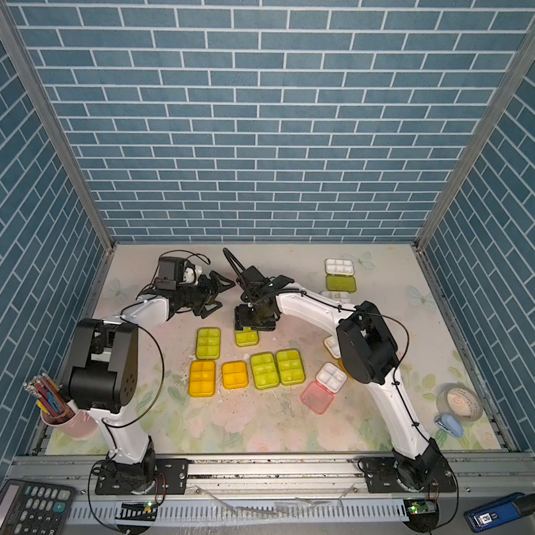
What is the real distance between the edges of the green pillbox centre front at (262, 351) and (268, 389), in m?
0.10
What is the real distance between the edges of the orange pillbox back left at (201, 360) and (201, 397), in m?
0.09
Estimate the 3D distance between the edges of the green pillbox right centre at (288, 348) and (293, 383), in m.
0.10
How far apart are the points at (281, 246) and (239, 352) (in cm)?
45.9
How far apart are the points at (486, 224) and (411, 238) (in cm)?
34.2
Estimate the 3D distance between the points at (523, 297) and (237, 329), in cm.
71.8
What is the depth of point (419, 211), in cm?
116.7
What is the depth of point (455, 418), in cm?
80.7
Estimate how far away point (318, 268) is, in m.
1.16
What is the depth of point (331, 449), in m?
0.80
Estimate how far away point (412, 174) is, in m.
1.05
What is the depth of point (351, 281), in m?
1.12
